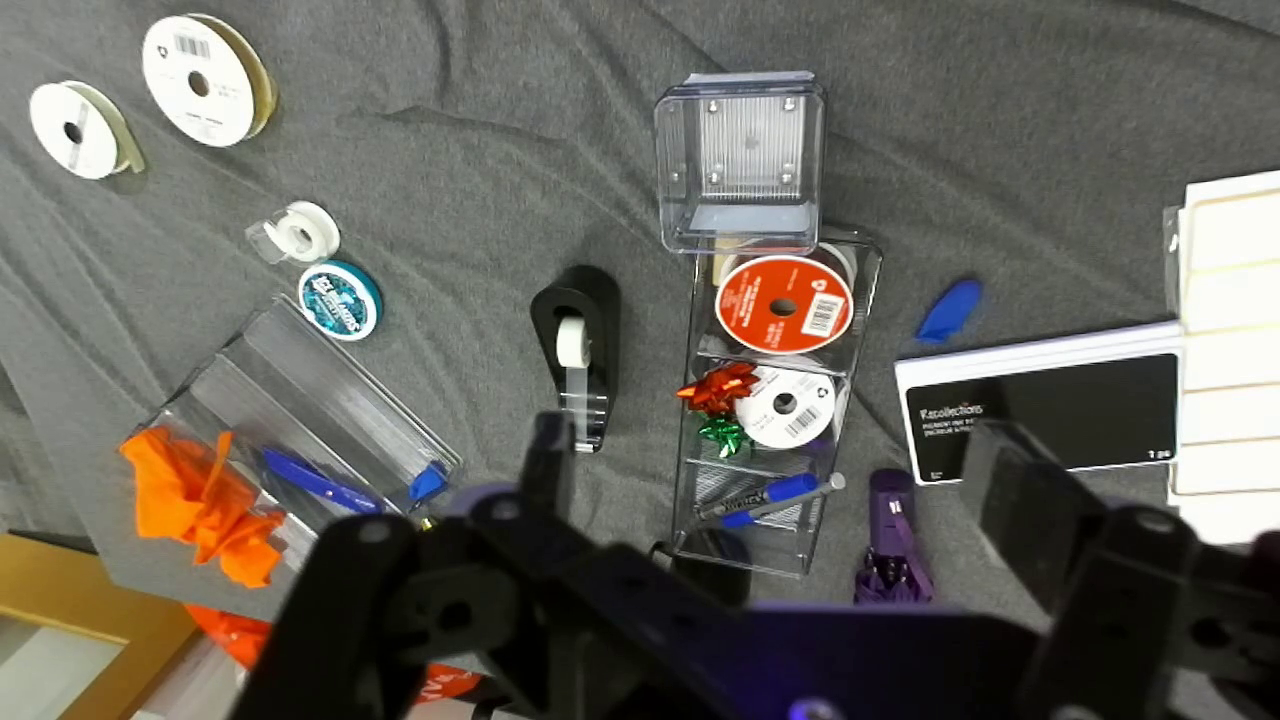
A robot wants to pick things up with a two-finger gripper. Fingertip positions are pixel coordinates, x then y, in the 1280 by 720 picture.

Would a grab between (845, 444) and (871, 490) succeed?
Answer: No

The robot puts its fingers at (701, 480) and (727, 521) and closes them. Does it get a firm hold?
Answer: No

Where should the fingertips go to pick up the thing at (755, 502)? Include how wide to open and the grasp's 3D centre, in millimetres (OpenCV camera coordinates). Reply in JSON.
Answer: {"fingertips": [[747, 466], [779, 517]], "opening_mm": 68, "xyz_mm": [116, 121, 687]}

